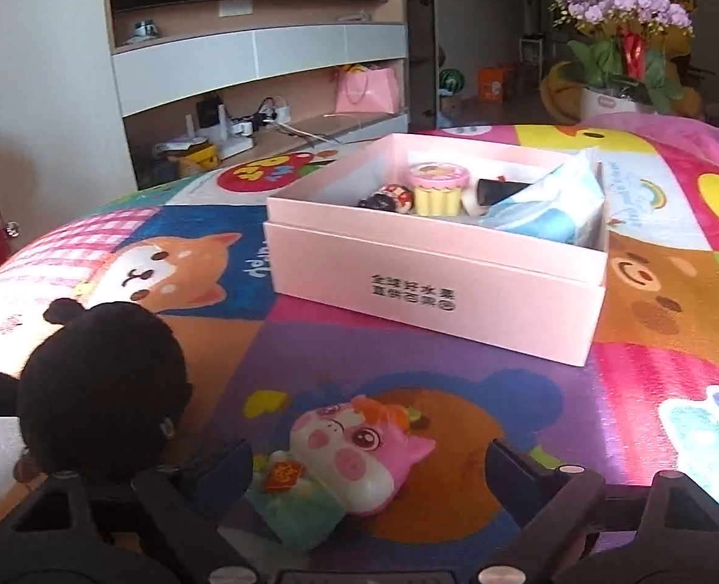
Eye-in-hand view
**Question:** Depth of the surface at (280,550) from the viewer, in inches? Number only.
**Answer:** 5.9

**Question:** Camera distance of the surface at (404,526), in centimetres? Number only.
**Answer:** 15.7

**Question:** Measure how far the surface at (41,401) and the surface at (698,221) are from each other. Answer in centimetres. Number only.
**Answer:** 57.7

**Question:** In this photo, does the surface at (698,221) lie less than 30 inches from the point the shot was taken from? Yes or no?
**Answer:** Yes

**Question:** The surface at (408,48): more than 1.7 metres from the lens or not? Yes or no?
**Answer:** Yes

